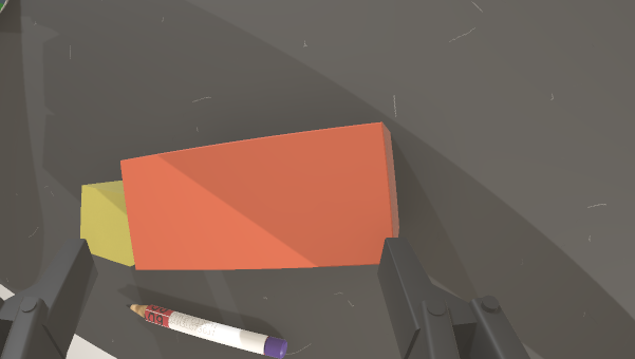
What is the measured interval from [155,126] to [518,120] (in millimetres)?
192

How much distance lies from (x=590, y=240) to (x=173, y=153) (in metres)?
0.20

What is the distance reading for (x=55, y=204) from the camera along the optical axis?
0.24m

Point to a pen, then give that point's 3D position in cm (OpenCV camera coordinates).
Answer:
(212, 331), at (-5.7, 8.4, 20.8)

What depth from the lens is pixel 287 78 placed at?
0.20 meters

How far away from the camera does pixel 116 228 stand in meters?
0.19

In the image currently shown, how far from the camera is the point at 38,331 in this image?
2.91 inches

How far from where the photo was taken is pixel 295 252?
0.14m

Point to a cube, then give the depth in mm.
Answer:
[106, 222], 188 mm

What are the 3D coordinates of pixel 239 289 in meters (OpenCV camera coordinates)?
(-0.042, 0.060, 0.213)

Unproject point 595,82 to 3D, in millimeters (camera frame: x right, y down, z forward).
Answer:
(139, -49, 166)

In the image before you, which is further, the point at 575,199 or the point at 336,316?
the point at 336,316

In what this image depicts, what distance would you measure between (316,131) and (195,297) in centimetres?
14.0

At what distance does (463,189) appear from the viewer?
18.5 centimetres

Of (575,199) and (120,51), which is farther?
(120,51)

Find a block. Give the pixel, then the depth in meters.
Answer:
(265, 202), 0.136 meters

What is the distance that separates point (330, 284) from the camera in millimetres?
202

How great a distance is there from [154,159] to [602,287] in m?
0.22

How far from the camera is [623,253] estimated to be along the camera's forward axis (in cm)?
16.7
